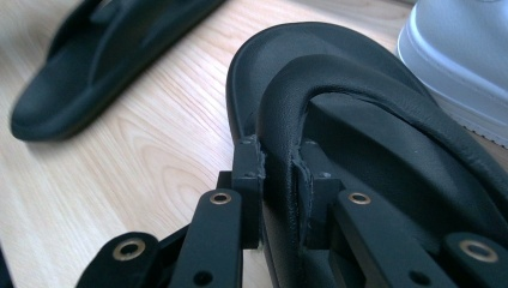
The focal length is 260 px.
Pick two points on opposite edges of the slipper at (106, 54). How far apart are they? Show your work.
Real size: about 8.8 cm
Endpoints: (71, 15), (131, 81)
Size in pixels = sqrt((131 - 71)^2 + (81 - 15)^2) = 89 px
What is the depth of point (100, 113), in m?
0.245
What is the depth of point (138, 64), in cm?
23.9
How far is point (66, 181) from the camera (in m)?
0.215
